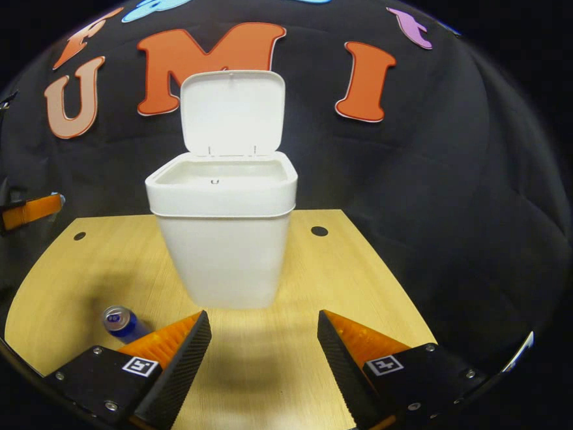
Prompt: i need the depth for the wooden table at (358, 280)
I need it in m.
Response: About 0.457 m.

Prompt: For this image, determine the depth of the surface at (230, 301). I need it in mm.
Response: Somewhere near 345 mm.

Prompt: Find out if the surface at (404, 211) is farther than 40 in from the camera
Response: Nope

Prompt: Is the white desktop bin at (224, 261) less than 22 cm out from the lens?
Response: Nope

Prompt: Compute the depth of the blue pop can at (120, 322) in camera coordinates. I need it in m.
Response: It's roughly 0.175 m from the lens.

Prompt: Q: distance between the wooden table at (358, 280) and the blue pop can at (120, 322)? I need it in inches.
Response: That's roughly 18.9 in.

